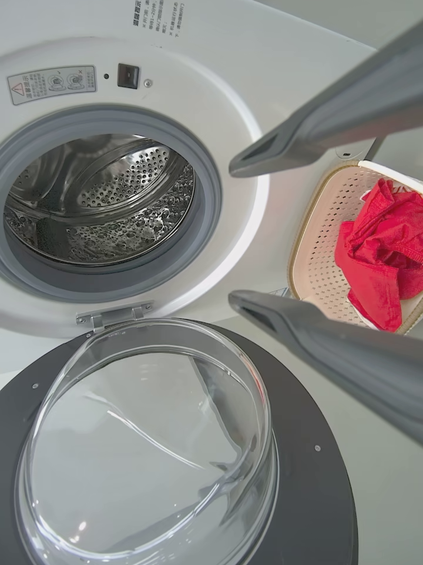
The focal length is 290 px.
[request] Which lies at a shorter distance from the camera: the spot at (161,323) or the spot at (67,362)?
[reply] the spot at (67,362)
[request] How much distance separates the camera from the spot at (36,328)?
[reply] 17.7 in
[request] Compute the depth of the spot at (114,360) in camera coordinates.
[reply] 19.0 in
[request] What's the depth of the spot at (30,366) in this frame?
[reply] 17.8 in
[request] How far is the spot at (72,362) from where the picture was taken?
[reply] 18.2 in
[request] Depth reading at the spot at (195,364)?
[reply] 19.4 in
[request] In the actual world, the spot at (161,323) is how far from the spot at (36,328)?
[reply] 7.6 in
